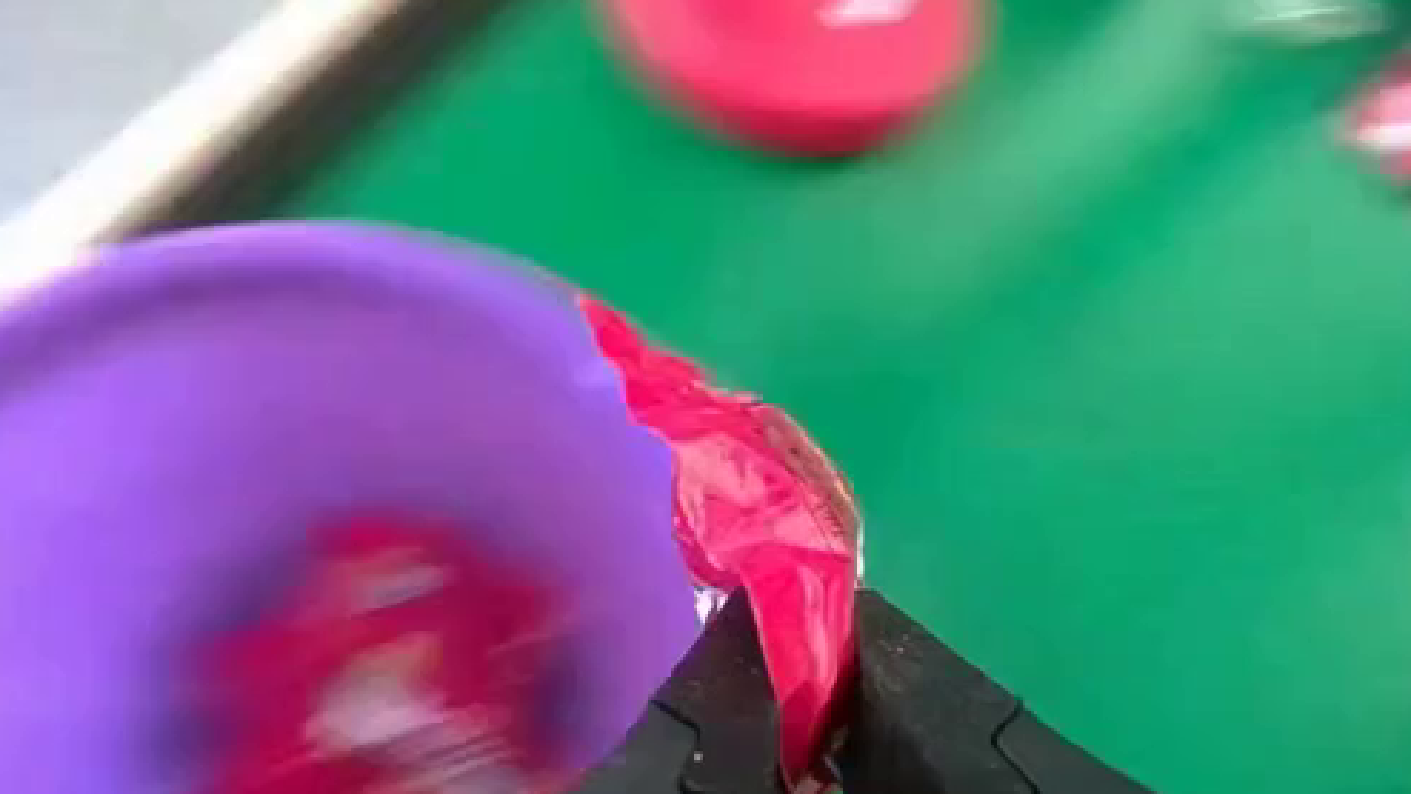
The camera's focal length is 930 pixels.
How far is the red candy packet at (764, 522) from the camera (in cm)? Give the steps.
Actual size ≈ 2.0 cm
Edges: (687, 556), (847, 486)
Apparent size = √((847 - 687)² + (556 - 486)²) = 175 px
Depth = focal length · actual size / apparent size = 930 · 2.0 / 175 = 10.6 cm
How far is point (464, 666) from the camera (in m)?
0.232
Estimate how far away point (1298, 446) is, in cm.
40.1
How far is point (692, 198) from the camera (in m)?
0.350
